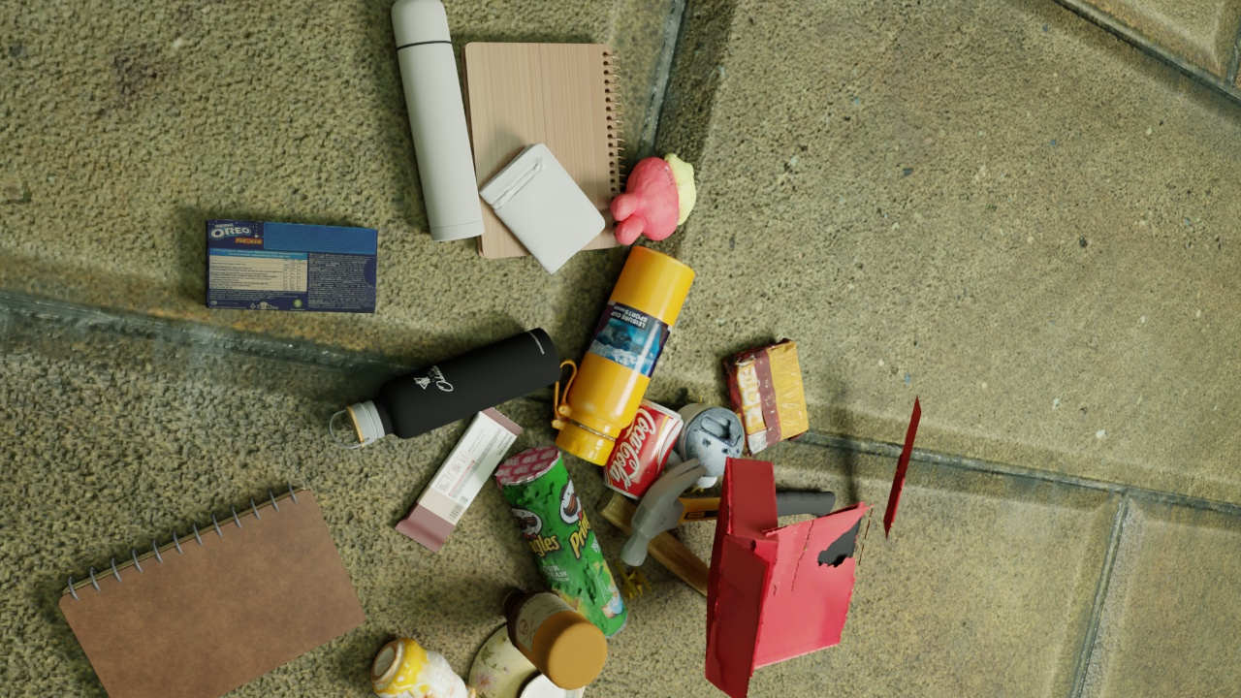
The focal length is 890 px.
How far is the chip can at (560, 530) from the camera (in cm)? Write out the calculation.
Opposite edges: (528, 448), (608, 638)
Real size parallel to the image plane ≈ 22.4 cm
Size in pixels = √((608 − 528)² + (638 − 448)²) = 206 px
Depth = focal length × real size / size in pixels = 890 × 22.4 / 206 = 96.8 cm
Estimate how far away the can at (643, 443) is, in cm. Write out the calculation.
Opposite edges: (663, 406), (620, 493)
Real size parallel to the image plane ≈ 10.9 cm
Size in pixels = √((663 − 620)² + (493 − 406)²) = 97 px
Depth = focal length × real size / size in pixels = 890 × 10.9 / 97 = 100.0 cm
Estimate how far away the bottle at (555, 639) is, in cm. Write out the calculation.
Opposite edges: (507, 594), (598, 675)
Real size parallel to the image plane ≈ 12.6 cm
Size in pixels = √((598 − 507)² + (675 − 594)²) = 122 px
Depth = focal length × real size / size in pixels = 890 × 12.6 / 122 = 91.9 cm
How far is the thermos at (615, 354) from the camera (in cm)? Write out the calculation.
Opposite edges: (674, 258), (568, 452)
Real size parallel to the image plane ≈ 24.1 cm
Size in pixels = √((674 − 568)² + (452 − 258)²) = 221 px
Depth = focal length × real size / size in pixels = 890 × 24.1 / 221 = 97.1 cm
